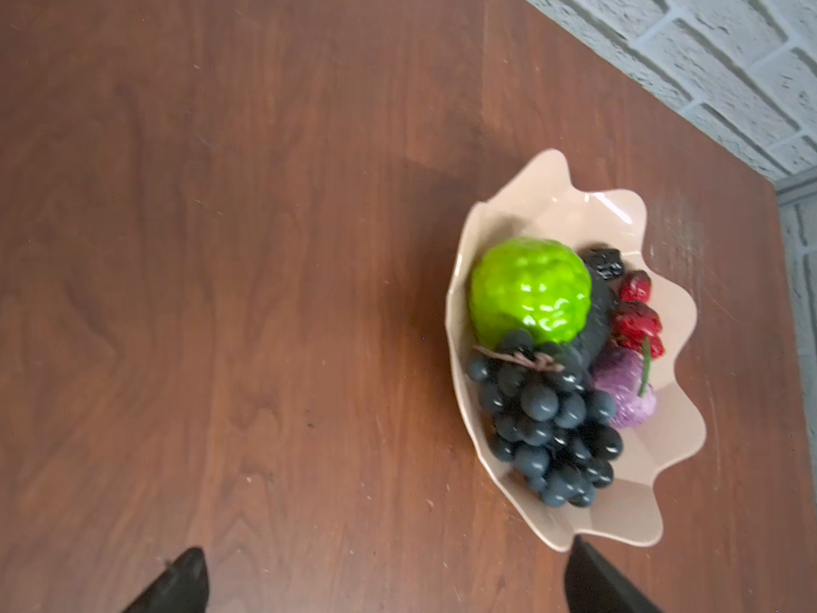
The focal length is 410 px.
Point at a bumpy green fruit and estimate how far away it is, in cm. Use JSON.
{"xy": [531, 277], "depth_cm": 24.3}
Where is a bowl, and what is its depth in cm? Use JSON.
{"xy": [539, 206], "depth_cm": 30.7}
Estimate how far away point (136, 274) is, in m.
0.216
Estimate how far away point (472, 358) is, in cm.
24.7
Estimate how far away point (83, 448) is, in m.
0.195
